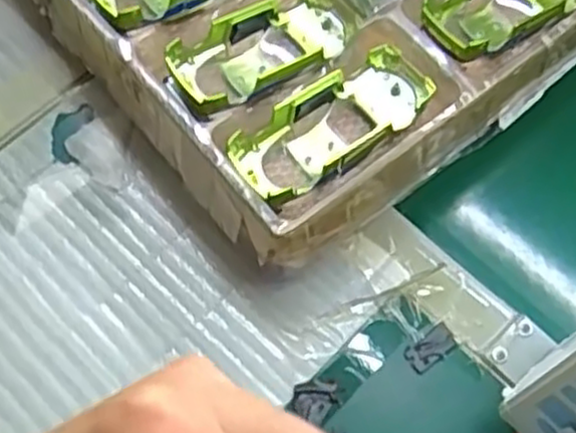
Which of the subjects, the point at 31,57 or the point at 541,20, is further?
the point at 31,57

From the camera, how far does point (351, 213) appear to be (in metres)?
0.452

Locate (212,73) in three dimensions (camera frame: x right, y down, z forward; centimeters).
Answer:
(-5.0, -9.5, 51.0)

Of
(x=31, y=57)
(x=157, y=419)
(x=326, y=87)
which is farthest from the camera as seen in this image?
(x=31, y=57)

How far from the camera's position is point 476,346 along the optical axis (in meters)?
0.500

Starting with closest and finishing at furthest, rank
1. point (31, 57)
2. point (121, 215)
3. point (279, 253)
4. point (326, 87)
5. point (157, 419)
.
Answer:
point (157, 419)
point (279, 253)
point (326, 87)
point (121, 215)
point (31, 57)

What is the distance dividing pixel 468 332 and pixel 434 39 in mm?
193

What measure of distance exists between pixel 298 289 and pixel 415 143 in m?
0.134

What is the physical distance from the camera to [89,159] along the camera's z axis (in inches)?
21.87

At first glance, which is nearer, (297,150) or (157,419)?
(157,419)

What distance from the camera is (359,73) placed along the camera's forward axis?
0.499m

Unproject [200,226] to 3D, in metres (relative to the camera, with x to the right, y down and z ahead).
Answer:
(-0.061, 0.007, 0.533)

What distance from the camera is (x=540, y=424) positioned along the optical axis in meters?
0.401

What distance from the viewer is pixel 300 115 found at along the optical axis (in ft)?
1.601

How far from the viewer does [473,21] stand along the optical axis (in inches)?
20.70

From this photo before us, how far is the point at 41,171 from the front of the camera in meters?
0.554

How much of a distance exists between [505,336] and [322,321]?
0.396 ft

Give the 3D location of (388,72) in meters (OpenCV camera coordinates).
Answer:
(0.066, -0.094, 0.497)

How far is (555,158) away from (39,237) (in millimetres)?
432

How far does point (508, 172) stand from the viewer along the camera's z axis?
0.653 metres

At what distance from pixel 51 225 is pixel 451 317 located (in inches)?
11.02

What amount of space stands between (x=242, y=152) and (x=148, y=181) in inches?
4.00

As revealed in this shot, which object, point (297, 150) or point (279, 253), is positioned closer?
point (279, 253)
